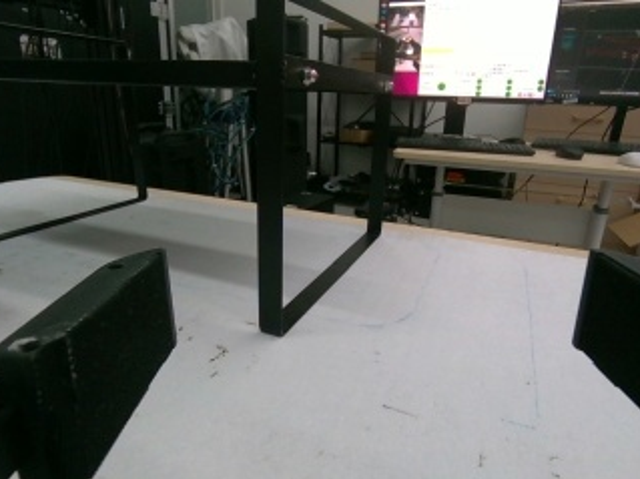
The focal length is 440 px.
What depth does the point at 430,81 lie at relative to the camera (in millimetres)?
1576

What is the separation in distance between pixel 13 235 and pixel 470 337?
39.7 cm

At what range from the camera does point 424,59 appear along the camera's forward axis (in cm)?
156.4

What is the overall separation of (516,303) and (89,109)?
2131 millimetres

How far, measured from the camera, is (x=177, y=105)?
243.5cm

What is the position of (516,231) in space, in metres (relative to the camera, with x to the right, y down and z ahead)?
(0.752, -0.031, 1.640)

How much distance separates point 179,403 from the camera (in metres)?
0.197

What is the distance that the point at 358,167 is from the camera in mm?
3367

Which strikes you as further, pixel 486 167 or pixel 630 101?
pixel 630 101

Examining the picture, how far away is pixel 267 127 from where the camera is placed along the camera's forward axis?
0.217 m

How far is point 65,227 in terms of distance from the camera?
1.415ft

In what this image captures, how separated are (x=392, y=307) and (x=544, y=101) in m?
1.457

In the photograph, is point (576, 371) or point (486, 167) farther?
point (486, 167)

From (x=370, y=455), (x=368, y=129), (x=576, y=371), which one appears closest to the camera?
(x=370, y=455)

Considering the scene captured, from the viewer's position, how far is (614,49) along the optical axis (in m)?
1.341

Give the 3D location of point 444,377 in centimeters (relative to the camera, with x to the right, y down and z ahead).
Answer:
(6.3, 7.0, 21.8)

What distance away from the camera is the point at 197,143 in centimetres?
217.3

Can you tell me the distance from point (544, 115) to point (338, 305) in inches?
92.18

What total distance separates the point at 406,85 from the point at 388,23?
9.06 inches

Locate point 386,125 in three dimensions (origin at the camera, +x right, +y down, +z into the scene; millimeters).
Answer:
(61, -105, 399)

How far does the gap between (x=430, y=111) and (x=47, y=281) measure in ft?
9.927

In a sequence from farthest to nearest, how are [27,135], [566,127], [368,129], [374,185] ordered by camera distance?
[368,129]
[566,127]
[27,135]
[374,185]
